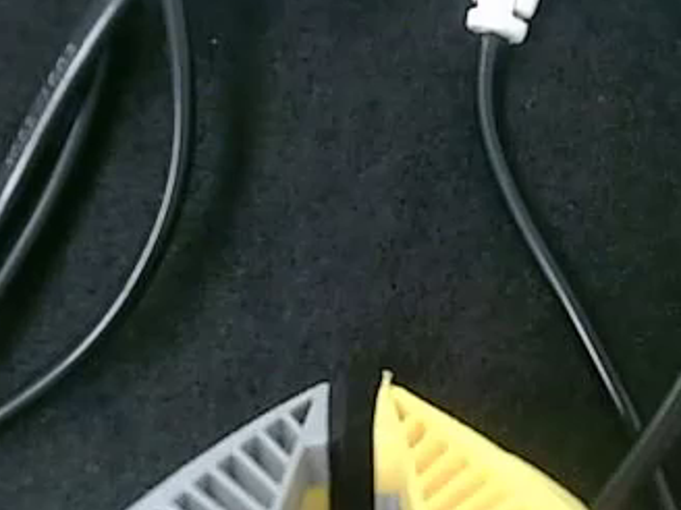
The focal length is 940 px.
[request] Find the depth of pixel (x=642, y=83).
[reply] Approximately 13.5 centimeters
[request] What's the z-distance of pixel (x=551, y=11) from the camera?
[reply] Approximately 13.6 centimeters
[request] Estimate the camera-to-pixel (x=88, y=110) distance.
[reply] Approximately 13.3 centimeters
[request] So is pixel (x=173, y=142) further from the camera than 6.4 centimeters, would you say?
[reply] Yes
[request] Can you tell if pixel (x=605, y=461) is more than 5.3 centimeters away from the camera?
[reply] Yes
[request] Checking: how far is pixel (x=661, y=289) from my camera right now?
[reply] Approximately 13.2 centimeters
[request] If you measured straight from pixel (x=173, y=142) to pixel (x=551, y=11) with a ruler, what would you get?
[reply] Approximately 5.7 centimeters
